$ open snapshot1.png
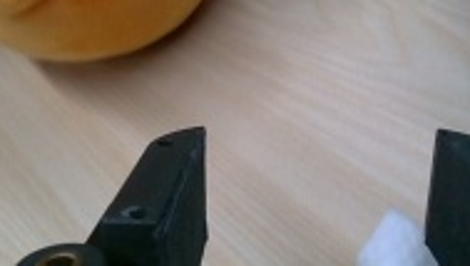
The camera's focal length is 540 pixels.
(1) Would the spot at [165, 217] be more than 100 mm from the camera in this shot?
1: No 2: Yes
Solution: 1
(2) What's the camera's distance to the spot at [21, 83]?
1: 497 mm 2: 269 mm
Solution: 2
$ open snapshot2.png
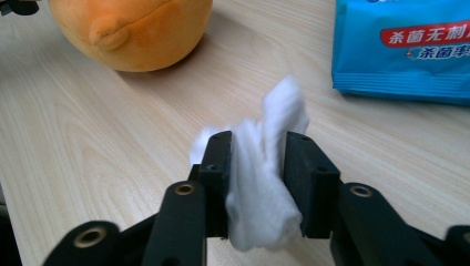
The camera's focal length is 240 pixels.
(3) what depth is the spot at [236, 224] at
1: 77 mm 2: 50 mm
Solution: 1
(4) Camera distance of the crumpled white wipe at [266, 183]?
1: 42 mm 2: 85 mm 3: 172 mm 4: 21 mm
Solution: 2
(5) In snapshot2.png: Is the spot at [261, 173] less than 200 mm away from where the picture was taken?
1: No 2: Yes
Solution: 2
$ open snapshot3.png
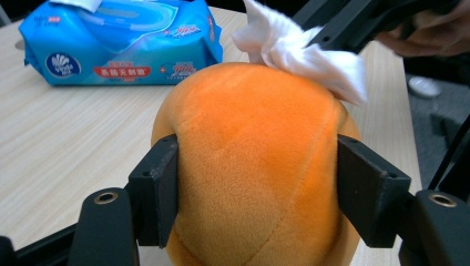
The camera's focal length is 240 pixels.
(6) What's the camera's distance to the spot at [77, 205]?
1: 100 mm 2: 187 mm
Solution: 2
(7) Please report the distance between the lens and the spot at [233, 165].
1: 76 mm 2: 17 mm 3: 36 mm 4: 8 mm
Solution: 1
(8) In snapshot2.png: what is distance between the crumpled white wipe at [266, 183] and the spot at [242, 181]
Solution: 9 mm
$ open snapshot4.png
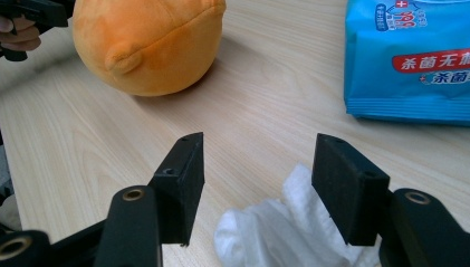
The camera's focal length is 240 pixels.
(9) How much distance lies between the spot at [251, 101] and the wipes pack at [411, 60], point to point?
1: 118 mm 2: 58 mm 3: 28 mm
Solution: 1
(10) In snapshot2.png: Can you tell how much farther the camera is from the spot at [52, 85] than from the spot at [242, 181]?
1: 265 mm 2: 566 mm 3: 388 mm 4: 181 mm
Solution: 4
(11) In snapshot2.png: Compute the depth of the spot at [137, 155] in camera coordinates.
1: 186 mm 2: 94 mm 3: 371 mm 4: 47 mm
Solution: 1
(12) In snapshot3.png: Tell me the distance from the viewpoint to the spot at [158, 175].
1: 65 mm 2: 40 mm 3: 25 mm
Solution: 1
